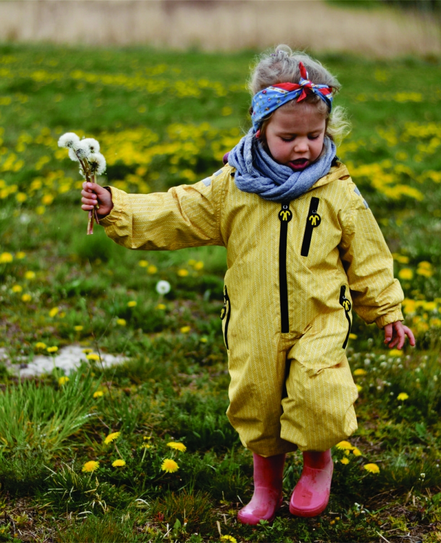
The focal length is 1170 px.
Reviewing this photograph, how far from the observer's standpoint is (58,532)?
4.09 m

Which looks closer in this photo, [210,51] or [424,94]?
[424,94]

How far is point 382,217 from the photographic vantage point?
1070 centimetres

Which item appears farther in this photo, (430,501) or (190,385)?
(190,385)

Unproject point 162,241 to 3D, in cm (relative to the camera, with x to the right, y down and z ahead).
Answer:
(-21, -11, 436)

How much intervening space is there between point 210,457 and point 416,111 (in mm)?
15528

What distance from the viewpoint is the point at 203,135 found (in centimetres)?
1454

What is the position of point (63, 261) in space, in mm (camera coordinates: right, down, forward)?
(-1206, -74, 9000)

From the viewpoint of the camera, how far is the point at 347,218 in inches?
162

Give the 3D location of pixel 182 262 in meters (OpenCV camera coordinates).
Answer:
(-0.29, -0.07, 9.02)

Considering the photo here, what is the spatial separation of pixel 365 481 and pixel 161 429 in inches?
39.6

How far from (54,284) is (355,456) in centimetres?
354

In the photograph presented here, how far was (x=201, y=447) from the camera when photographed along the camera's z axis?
5.24m

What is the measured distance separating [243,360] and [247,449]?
3.67 ft

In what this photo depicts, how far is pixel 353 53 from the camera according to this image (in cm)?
3350

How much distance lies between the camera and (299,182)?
12.9 ft

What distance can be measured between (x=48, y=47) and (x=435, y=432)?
2436 cm

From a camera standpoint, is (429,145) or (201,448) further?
(429,145)

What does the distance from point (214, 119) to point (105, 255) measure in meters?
8.26

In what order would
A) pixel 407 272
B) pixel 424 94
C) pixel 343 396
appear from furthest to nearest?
pixel 424 94 > pixel 407 272 > pixel 343 396

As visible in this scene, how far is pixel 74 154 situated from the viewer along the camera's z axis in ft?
13.4

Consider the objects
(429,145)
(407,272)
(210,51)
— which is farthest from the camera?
(210,51)

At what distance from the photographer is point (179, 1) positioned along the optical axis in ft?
120
